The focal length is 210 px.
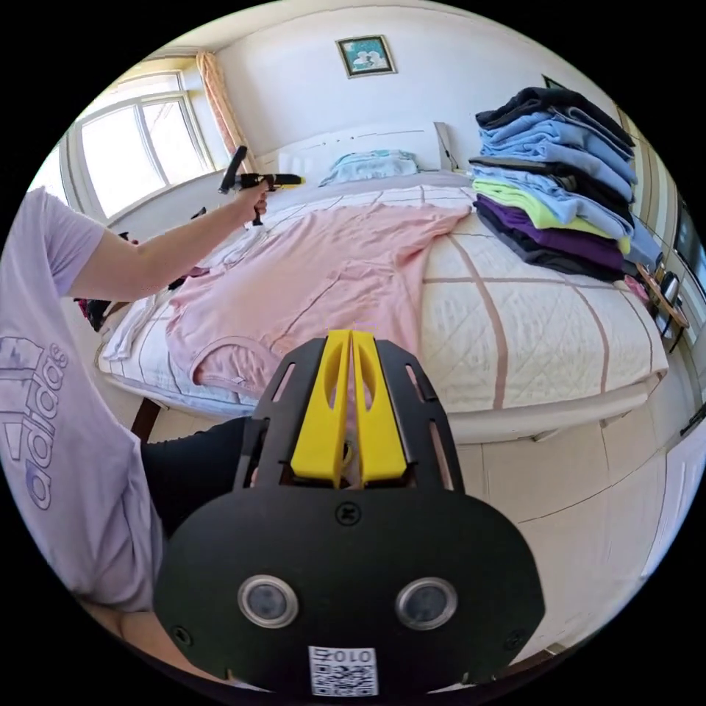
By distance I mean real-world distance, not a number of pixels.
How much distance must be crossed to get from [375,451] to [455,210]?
2.231ft

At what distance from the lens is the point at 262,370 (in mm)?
270

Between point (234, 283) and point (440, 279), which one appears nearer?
point (440, 279)

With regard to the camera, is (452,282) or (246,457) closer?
(246,457)

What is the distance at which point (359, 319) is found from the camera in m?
0.25

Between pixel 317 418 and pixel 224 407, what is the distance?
342 millimetres

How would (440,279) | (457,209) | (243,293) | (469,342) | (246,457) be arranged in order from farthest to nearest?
(457,209) > (243,293) > (440,279) > (469,342) > (246,457)

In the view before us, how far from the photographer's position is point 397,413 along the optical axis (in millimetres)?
75

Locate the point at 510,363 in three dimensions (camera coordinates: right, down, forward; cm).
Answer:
(17.9, 0.4, 19.7)

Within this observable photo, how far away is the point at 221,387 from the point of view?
300 millimetres

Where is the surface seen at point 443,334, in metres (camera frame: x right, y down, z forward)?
(0.104, -0.029, 0.222)

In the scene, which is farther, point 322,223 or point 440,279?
point 322,223

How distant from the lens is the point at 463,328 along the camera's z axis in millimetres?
219

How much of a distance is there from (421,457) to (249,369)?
0.27 metres

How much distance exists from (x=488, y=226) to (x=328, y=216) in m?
0.48

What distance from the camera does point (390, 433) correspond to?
6.9cm

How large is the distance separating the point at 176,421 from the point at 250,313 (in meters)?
1.28

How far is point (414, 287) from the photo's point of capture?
9.92 inches

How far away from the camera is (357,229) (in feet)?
1.46

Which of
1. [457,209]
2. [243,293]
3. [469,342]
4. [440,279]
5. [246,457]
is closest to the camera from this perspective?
[246,457]

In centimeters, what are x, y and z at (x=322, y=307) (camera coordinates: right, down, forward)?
(-4.2, -7.2, 27.4)

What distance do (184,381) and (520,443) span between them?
3.464 feet

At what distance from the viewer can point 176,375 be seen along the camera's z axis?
1.095ft
